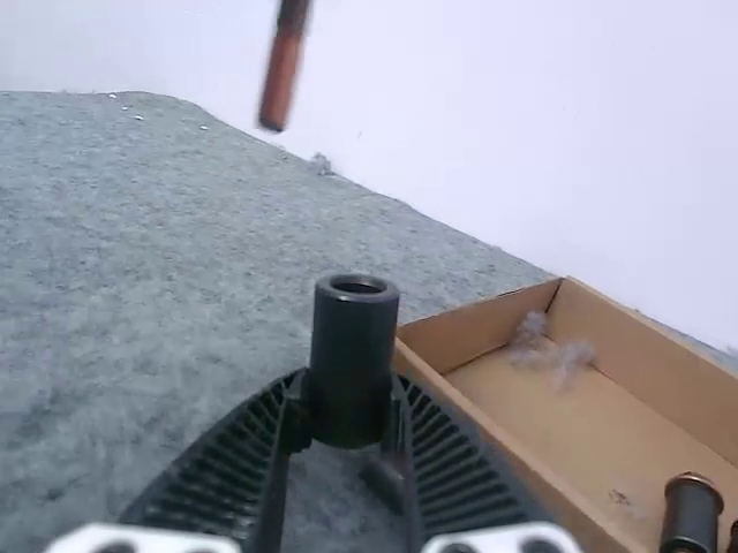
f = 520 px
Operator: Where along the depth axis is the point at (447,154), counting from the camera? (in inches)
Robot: 18.3 in
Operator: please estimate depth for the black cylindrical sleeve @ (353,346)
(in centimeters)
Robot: 11.3 cm
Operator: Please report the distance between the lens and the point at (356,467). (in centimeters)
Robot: 20.0 cm
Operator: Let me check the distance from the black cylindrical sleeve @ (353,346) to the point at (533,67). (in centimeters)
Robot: 36.6 cm
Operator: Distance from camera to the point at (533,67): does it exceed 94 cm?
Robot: no
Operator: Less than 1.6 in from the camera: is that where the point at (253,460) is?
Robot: no
